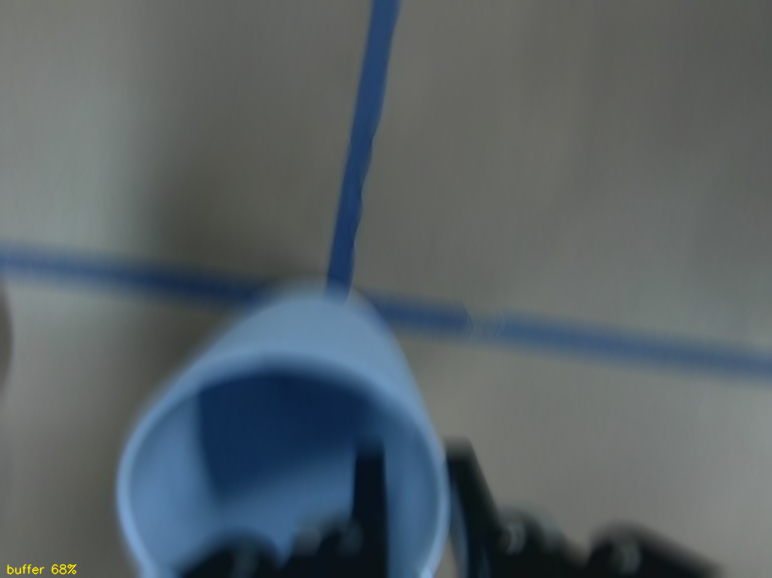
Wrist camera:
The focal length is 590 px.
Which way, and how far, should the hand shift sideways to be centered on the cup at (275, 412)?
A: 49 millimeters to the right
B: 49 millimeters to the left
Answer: B
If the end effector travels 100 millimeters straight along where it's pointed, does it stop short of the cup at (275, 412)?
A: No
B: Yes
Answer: A
